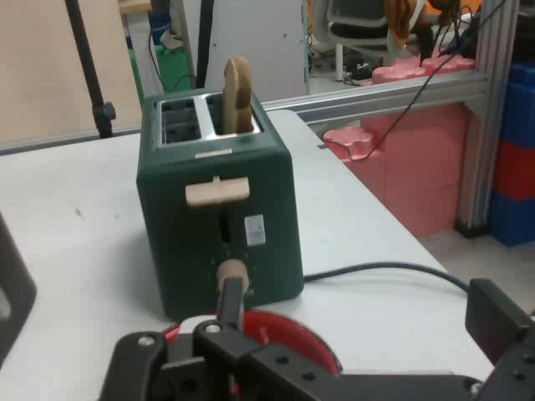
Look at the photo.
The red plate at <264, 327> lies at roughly 397mm from the camera.
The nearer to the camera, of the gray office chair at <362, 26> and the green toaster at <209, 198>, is the green toaster.
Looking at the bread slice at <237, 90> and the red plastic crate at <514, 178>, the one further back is the red plastic crate.
